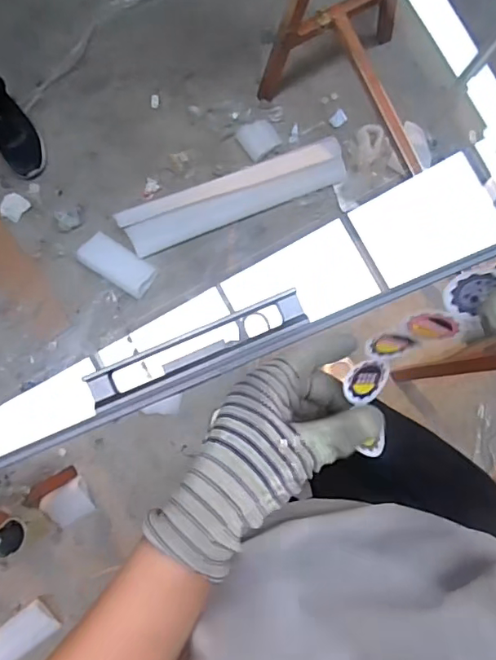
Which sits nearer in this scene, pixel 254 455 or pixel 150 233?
pixel 254 455

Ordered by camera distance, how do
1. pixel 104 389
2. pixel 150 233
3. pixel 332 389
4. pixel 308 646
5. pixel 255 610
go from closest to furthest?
1. pixel 308 646
2. pixel 255 610
3. pixel 332 389
4. pixel 104 389
5. pixel 150 233

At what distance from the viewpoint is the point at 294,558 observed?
0.342 meters

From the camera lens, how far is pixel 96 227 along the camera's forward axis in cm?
132.4

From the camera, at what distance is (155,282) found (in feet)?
4.347

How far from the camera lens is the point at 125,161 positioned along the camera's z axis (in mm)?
1357

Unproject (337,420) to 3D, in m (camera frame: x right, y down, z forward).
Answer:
(0.051, 0.052, 0.291)

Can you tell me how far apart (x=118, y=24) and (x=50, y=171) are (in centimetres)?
43.2

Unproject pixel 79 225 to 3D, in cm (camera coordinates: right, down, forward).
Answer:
(-43.4, -27.0, 132.1)

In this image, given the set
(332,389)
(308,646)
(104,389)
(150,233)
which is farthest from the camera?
(150,233)

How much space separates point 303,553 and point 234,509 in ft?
0.376

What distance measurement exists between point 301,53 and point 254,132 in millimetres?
216

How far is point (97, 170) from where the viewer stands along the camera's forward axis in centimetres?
135.6

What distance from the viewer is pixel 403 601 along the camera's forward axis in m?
0.290

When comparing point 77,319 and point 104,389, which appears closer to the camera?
point 104,389

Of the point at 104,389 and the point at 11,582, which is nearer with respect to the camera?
the point at 104,389

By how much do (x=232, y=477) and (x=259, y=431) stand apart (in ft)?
0.094

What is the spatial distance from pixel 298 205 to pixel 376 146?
0.826 ft

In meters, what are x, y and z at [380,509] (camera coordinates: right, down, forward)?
(0.105, 0.142, 0.406)

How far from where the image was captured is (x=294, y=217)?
1342 millimetres

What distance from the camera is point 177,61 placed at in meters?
1.379

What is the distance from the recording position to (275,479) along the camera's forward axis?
26.5 cm

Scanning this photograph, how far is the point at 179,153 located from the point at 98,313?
18.36 inches
